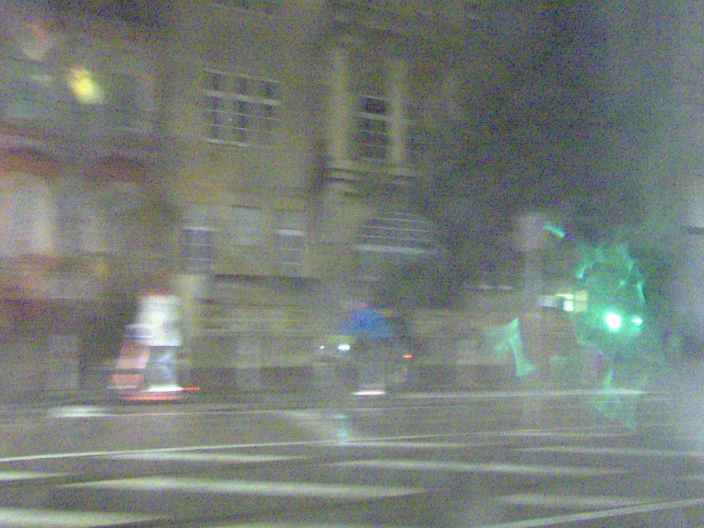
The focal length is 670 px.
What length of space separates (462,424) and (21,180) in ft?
45.4

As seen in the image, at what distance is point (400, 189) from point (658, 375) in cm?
926

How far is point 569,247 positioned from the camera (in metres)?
16.4

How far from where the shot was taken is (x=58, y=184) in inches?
765

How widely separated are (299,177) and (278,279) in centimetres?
401

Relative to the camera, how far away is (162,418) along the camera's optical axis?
35.4ft

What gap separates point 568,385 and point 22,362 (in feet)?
36.2

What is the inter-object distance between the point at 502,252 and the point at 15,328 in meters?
12.4

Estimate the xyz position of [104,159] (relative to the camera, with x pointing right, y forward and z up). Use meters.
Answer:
(-6.47, 18.08, 2.60)

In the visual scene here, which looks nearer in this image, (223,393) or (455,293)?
(223,393)

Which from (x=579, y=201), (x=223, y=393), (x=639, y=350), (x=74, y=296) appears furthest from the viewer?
(x=639, y=350)

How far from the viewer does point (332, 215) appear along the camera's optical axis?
2015 centimetres

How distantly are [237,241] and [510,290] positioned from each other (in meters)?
10.2

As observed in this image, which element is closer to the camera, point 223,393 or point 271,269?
point 223,393

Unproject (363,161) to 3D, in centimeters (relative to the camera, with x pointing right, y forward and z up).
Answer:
(39, 2068, 300)

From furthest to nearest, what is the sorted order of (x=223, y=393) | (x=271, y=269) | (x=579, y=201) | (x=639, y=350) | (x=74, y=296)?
(x=271, y=269), (x=639, y=350), (x=579, y=201), (x=74, y=296), (x=223, y=393)

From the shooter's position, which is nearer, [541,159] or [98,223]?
[541,159]

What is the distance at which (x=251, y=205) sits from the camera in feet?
70.3

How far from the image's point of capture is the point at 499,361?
675 inches

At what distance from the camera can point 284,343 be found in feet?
50.5

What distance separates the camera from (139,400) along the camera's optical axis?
10.7m

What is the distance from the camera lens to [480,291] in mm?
24219

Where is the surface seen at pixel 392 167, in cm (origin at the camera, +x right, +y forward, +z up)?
(130, 2109, 291)
